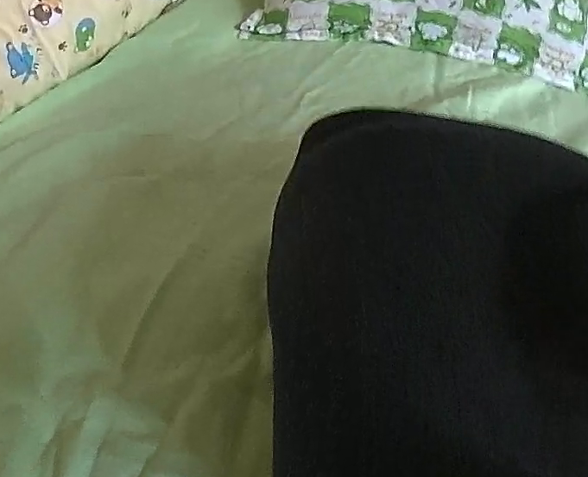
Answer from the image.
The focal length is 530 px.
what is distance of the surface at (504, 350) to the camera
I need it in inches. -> 5.1 inches.
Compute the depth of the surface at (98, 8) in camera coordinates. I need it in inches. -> The camera is 16.1 inches from the surface at (98, 8).
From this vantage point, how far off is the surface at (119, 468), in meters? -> Somewhere near 0.161 meters.
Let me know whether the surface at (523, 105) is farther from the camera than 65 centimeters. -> no
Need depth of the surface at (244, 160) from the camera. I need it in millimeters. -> The depth is 303 millimeters.
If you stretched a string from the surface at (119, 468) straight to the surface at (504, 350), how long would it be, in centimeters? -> Roughly 12.9 centimeters in a straight line.
